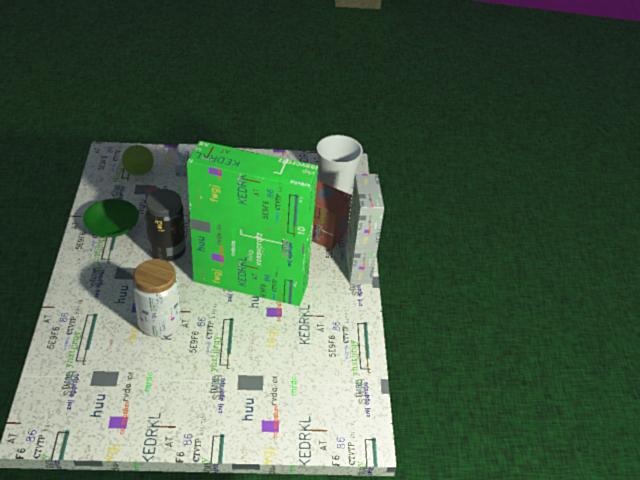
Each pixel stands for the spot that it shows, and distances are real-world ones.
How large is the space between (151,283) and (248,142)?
6.308ft

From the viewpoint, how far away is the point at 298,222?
1.31 meters

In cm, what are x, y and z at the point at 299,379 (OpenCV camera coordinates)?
(-3.4, 22.9, 133.1)

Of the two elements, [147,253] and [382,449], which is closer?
[382,449]

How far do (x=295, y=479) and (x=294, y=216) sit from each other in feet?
3.51

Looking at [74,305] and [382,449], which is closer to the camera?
[382,449]

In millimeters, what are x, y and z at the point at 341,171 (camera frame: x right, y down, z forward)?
(43, -136, 1608)

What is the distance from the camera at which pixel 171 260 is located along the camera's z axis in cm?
149.4

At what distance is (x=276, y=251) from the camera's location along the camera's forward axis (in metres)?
1.36

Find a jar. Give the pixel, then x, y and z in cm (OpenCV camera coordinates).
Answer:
[165, 225], at (-27.2, -2.6, 143.1)

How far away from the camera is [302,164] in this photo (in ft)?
4.24

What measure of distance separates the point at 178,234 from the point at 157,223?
5.0cm

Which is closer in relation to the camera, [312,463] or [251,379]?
[312,463]

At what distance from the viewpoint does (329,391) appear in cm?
131.8

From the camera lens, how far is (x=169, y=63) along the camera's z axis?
3.53 meters

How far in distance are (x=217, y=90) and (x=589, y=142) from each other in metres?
1.55

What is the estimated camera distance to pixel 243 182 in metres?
1.28

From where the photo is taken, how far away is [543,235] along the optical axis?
2893mm
